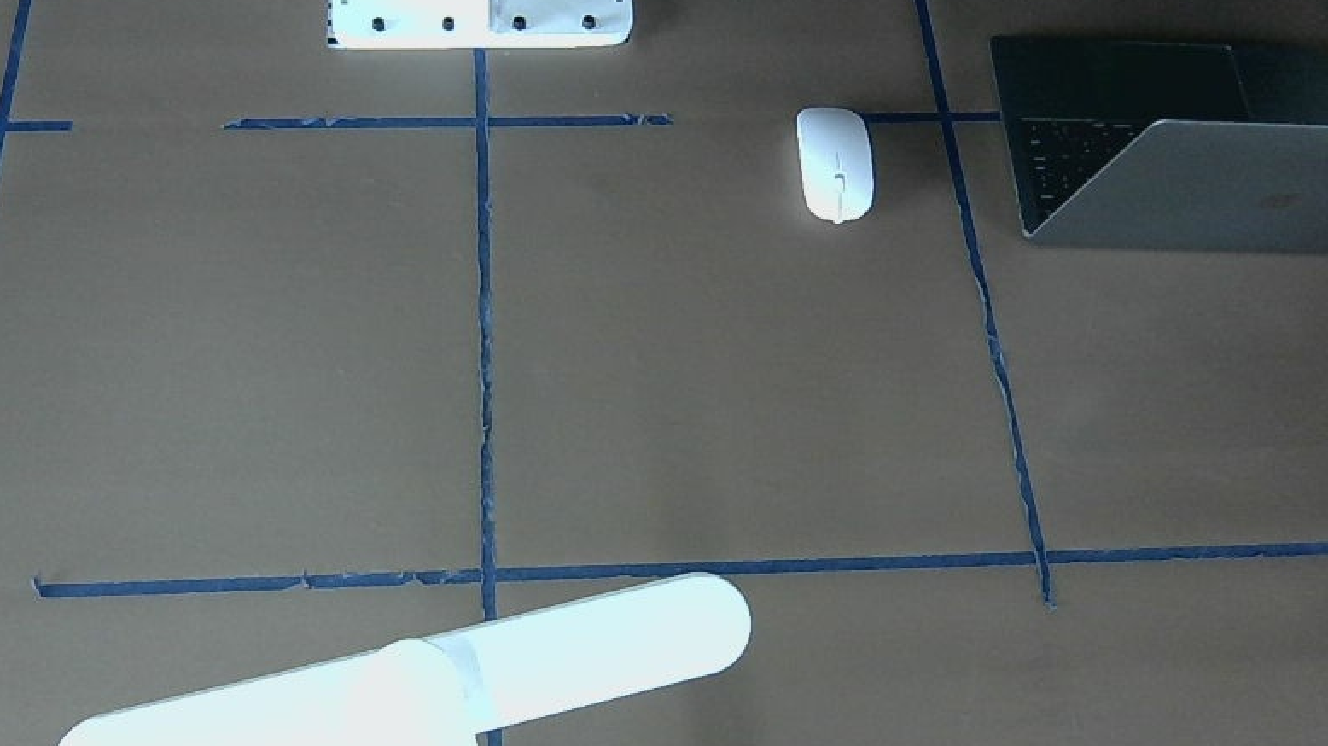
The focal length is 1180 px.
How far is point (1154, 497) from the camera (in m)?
0.883
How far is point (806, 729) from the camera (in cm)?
80.2
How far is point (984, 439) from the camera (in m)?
0.893
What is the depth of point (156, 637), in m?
0.809
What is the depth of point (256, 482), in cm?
85.2
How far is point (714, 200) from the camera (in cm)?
97.5
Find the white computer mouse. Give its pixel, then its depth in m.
(833, 144), 0.975 m
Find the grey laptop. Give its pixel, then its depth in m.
(1149, 145), 0.780 m
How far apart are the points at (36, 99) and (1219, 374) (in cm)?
98.7
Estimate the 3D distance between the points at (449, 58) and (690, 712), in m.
0.591
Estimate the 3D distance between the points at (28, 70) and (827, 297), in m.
0.697
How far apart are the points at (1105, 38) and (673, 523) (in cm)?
62.4
